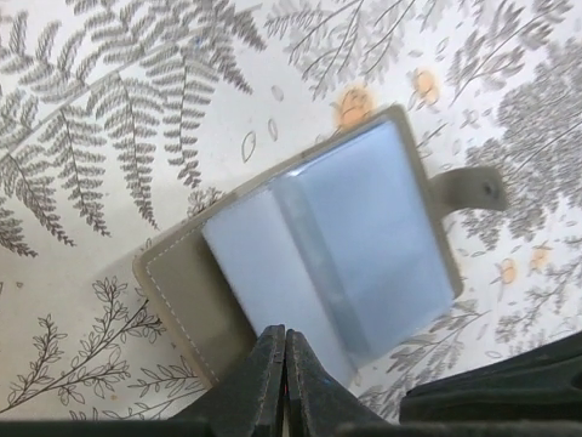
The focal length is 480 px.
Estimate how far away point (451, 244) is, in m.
0.253
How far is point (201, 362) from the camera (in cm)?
14.4
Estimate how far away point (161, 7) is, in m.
0.174
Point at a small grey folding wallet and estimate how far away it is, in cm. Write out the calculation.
Position in the image: (327, 248)
Edge pixels: (278, 165), (392, 346)
Size in pixels = √((392 − 278)² + (346 − 165)²) = 214 px
Actual size ≈ 10.0 cm
Depth = focal length × actual size / size in pixels = 480 × 10.0 / 214 = 22.4 cm
